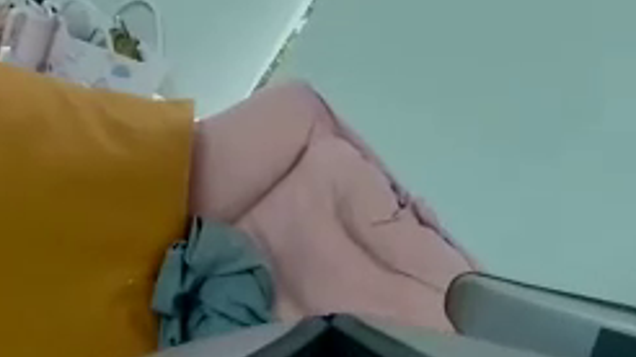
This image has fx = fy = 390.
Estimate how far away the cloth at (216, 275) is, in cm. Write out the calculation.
True size ≈ 14.5 cm
Opposite edges: (153, 288), (267, 265)
Apparent size = sqrt((267 - 153)^2 + (288 - 265)^2) = 116 px
Depth = focal length * true size / apparent size = 390 * 14.5 / 116 = 48.8 cm
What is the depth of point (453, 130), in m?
0.996
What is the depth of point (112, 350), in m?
0.383
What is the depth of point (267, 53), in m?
0.987
